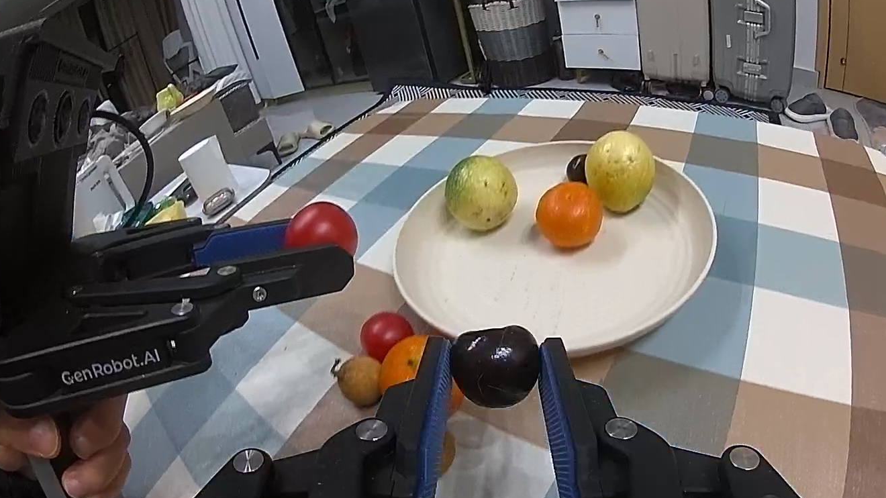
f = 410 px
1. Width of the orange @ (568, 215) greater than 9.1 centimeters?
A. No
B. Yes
A. No
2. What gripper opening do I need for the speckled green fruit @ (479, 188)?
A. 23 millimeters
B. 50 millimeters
B. 50 millimeters
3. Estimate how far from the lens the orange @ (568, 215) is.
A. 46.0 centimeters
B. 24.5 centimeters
B. 24.5 centimeters
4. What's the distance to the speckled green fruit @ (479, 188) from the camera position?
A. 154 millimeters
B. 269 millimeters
B. 269 millimeters
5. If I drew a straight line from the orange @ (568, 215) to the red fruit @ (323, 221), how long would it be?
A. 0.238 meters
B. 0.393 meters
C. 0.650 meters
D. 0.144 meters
D. 0.144 meters
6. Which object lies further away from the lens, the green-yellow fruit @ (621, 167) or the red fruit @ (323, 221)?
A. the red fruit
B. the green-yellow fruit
B. the green-yellow fruit
